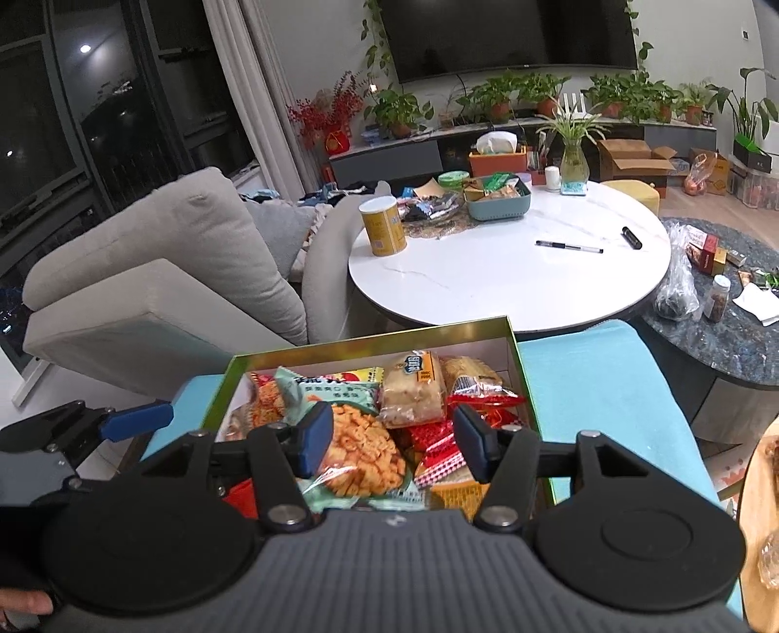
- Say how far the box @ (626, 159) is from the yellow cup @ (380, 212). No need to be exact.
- 168 cm.
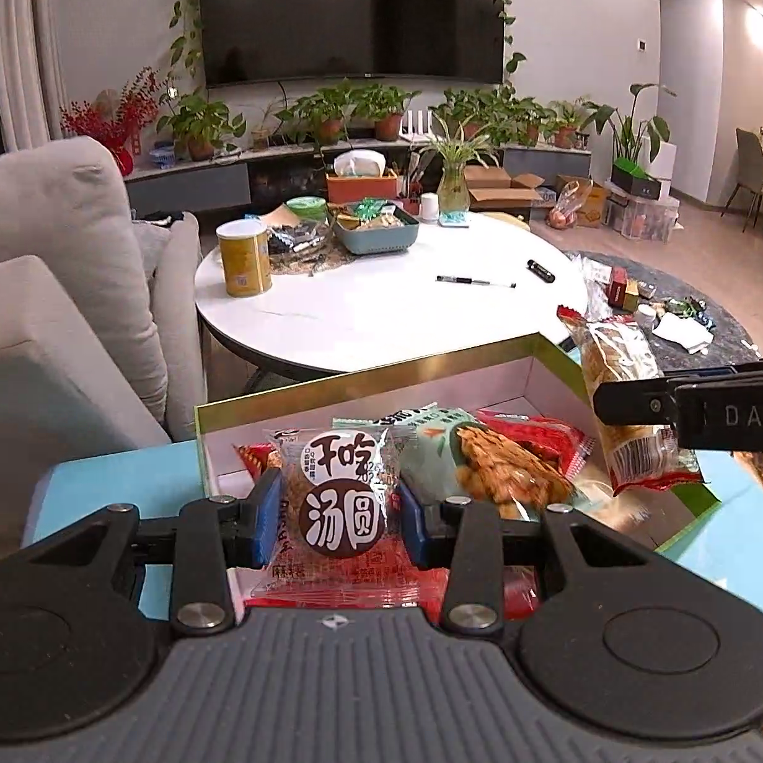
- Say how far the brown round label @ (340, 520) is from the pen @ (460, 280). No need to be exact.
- 74 cm.
